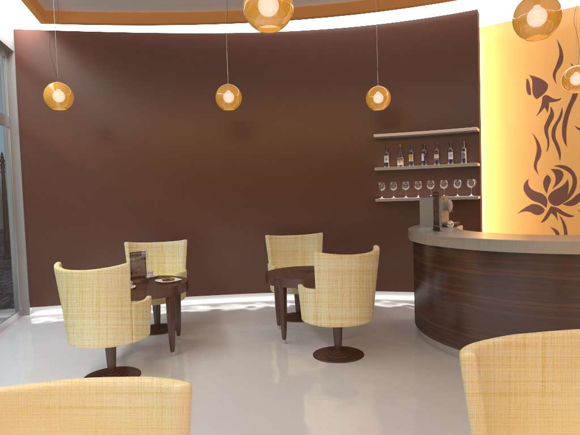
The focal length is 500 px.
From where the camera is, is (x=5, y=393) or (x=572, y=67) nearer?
(x=5, y=393)

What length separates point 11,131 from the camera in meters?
6.60

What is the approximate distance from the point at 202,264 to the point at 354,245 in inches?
85.8

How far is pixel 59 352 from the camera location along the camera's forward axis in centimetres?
509

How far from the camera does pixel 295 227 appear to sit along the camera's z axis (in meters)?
7.20

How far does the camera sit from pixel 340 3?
6.60 m

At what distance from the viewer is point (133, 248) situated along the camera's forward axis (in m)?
5.97

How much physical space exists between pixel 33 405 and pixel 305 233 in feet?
19.1

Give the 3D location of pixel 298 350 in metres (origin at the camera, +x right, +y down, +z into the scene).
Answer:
(0.08, 1.29, 4.88)

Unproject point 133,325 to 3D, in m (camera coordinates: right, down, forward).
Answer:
(-1.27, 0.88, 4.09)

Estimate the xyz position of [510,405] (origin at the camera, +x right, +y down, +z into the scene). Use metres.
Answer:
(0.78, 0.67, 1.78)

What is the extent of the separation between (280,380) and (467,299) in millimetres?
1747

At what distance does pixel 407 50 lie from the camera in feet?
22.3

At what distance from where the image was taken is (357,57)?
22.9ft

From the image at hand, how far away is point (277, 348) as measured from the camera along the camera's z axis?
196 inches

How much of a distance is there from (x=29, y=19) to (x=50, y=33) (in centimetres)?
29

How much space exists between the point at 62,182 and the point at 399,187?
15.1 ft

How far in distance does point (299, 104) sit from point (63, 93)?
314 cm

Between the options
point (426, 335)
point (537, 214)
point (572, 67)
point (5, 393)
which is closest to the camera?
point (5, 393)

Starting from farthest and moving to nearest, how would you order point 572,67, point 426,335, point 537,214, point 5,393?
point 537,214 > point 572,67 > point 426,335 > point 5,393

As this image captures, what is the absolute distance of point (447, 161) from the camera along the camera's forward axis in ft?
22.0

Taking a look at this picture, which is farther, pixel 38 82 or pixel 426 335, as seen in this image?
pixel 38 82

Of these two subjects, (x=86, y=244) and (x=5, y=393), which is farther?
(x=86, y=244)
